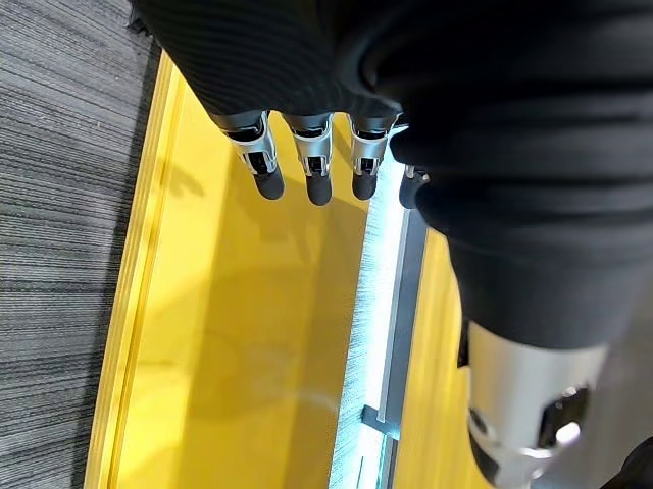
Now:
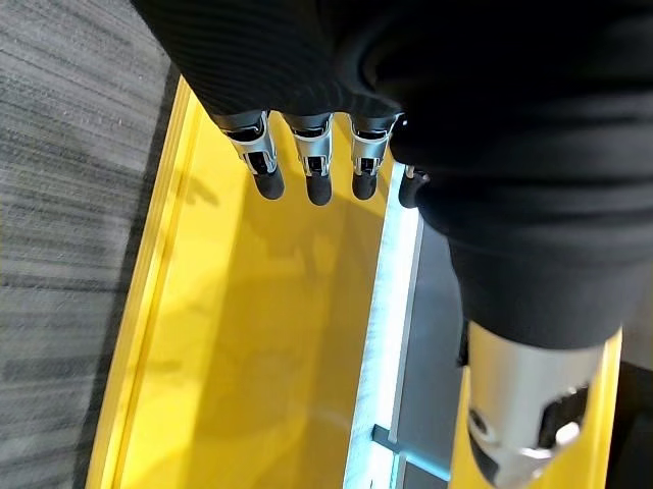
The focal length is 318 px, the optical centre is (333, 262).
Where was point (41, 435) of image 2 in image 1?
[38, 430]
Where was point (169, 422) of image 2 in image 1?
[162, 412]
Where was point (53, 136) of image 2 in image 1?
[31, 141]
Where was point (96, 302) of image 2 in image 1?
[84, 302]
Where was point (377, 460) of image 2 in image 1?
[366, 439]
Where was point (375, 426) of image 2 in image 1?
[366, 407]
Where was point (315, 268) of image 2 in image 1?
[298, 261]
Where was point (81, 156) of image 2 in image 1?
[60, 160]
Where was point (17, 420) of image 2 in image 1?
[14, 418]
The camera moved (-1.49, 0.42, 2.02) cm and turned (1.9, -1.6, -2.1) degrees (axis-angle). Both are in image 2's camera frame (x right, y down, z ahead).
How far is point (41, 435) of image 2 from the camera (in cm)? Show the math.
Match in image 1: (38, 430)
Lens distortion: small
Corrected for the turn = (38, 430) rotated by (-1.9, 1.6, 2.1) degrees = (43, 428)
Disparity in y = 428 - 435 = -7 px, too small to triangulate
Depth: about 42.0 cm
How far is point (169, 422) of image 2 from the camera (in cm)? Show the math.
Match in image 1: (162, 412)
Lens distortion: small
Corrected for the turn = (162, 412) rotated by (-1.9, 1.6, 2.1) degrees = (165, 416)
Disparity in y = 416 - 422 = -6 px, too small to triangulate
Depth: about 33.0 cm
